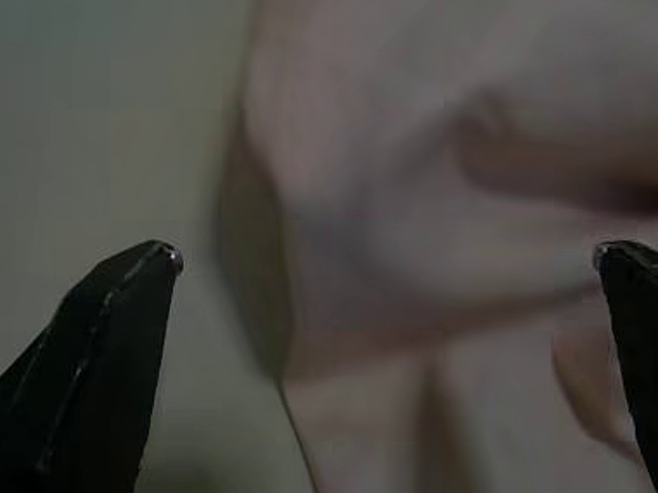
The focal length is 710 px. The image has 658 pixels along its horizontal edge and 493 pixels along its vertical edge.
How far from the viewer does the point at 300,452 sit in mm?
178

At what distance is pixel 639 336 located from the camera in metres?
0.099

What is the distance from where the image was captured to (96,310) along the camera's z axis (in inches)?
3.31

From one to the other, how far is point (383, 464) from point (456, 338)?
0.112 feet

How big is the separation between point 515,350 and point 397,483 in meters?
0.041

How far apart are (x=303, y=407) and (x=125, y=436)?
3.76 inches

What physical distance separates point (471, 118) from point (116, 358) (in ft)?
0.265

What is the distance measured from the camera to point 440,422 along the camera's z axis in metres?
0.166

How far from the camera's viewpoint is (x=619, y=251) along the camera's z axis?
0.107 m

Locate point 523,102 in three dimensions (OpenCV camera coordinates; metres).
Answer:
(0.037, -0.028, 0.133)

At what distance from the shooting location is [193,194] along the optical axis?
0.224 metres

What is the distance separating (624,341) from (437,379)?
71mm

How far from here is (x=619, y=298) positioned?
0.105 metres

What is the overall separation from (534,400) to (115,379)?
10.9 centimetres

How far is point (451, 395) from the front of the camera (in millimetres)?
167

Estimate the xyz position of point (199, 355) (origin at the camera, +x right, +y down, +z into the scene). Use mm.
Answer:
(-34, 29, 190)

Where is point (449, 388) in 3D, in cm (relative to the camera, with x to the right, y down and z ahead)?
(2.8, 3.3, 16.8)

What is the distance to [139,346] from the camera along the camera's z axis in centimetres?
9.4
